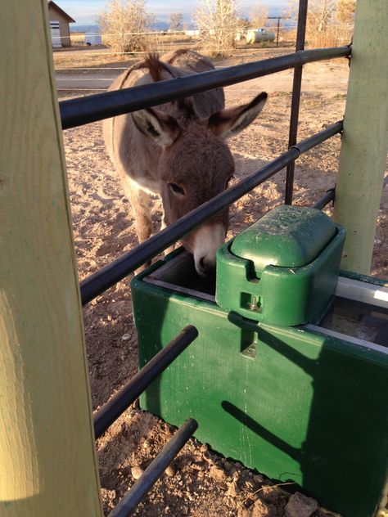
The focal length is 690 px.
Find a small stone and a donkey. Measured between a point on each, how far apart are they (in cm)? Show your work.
Small stone: pixel (300, 505), depth ≈ 168.7 cm
Donkey: pixel (177, 151), depth ≈ 222.7 cm
Offset in the image plane ≈ 100.0 cm
Depth offset = 222.7 - 168.7 = 54.0 cm
Distance = √(offset in the image plane² + depth offset²) = √(100.0² + 54.0²) = 113.6 cm
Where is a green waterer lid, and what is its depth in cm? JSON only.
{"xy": [285, 238], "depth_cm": 157.9}
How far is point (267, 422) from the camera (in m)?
1.699
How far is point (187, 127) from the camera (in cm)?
230.5
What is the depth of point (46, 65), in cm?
106.4
